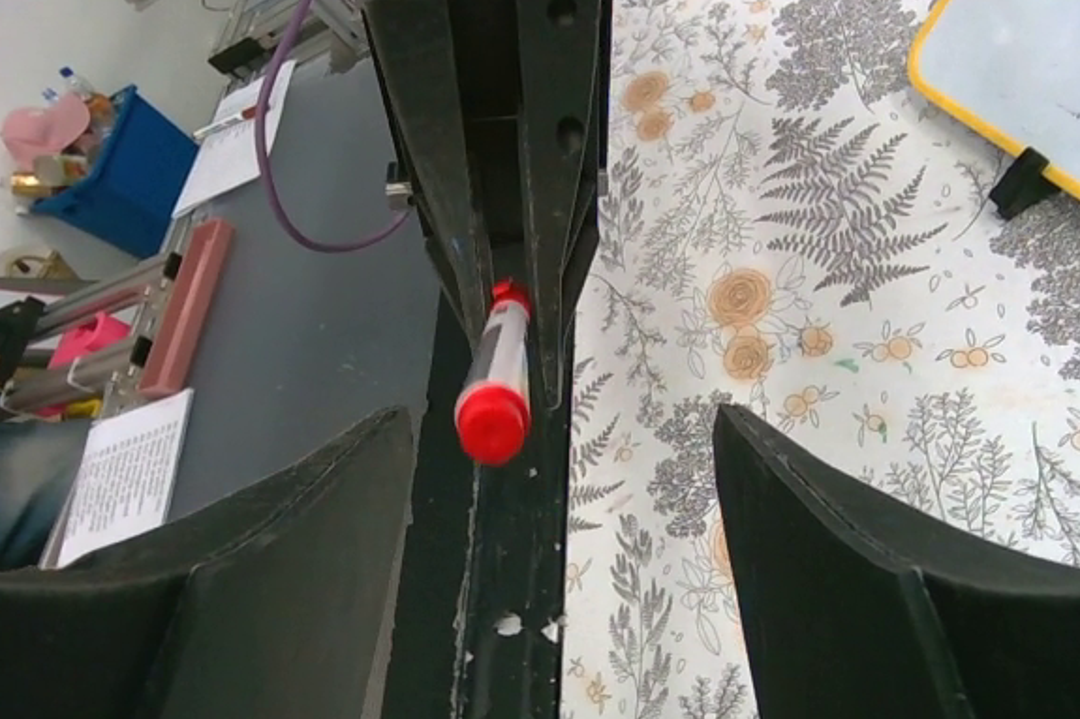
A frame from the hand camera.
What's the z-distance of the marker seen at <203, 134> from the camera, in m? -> approx. 0.975 m
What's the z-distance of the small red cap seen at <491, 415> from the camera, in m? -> approx. 0.106 m
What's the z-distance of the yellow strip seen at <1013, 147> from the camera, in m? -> approx. 0.376 m
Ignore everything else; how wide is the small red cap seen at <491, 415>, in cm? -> approx. 1.0 cm
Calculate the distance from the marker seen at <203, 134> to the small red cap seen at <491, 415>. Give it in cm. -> approx. 102.6 cm
